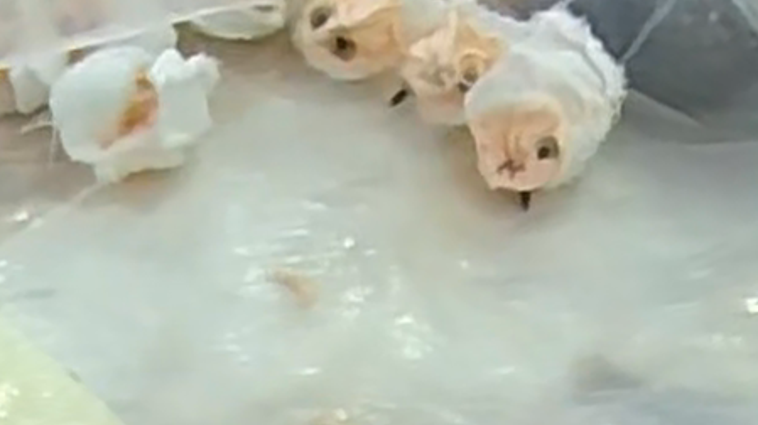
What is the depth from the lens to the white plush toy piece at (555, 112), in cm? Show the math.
Opposite edges: (597, 37), (484, 180)
True span across the line of sight ~ 6.9 cm
Span in the image = sqrt((597 - 484)**2 + (180 - 37)**2) = 182 px
Focal length ~ 1230 px
Distance from the camera = focal length * true span / span in the image = 1230 * 6.9 / 182 = 46.6 cm
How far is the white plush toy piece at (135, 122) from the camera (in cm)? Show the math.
Opposite edges: (49, 109), (210, 109)
True span across the line of sight ~ 6.1 cm
Span in the image = 210 - 49 = 161 px
Distance from the camera = focal length * true span / span in the image = 1230 * 6.1 / 161 = 46.6 cm
